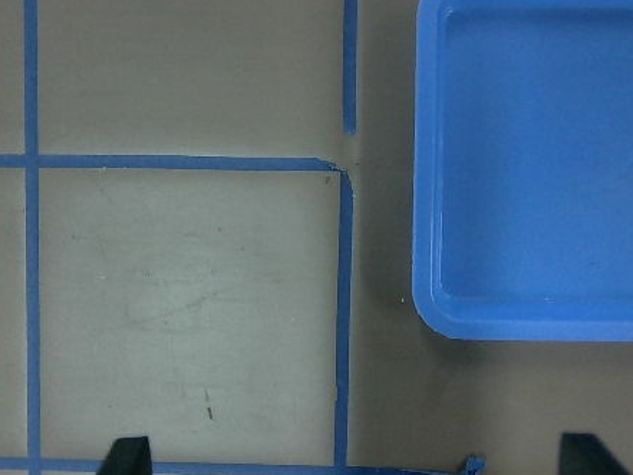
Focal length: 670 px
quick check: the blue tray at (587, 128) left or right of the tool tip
Right.

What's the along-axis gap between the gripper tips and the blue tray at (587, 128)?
34.7 centimeters.

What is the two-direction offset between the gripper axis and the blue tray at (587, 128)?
19.4 centimeters right / 7.5 centimeters up.

